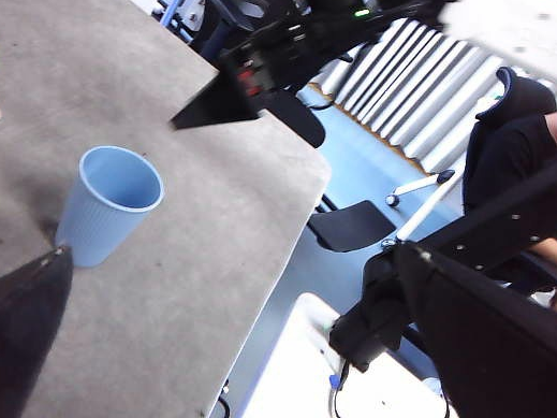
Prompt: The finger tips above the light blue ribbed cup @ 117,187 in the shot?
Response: No.

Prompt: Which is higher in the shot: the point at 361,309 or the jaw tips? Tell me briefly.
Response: In the shot, the jaw tips appear higher than the point at 361,309.

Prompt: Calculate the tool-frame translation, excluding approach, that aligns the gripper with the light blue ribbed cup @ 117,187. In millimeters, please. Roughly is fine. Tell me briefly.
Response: Move the gripper 123 mm left and 129 mm down.

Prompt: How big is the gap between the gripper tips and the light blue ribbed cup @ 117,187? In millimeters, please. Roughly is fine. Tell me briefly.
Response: About 388 mm straight-line.

